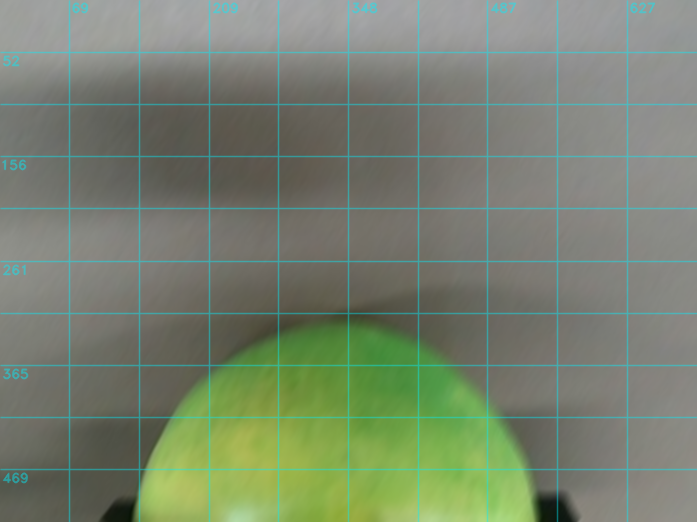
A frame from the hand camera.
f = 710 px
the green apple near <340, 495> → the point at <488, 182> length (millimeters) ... 80
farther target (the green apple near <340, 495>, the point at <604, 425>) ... point at <604, 425>
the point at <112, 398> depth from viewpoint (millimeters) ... 178
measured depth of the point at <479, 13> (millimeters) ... 150
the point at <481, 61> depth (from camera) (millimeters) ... 153
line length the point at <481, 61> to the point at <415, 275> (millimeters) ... 51
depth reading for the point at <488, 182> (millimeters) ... 162
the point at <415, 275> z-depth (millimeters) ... 169
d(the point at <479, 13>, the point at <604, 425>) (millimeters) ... 109
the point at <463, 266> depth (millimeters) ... 168
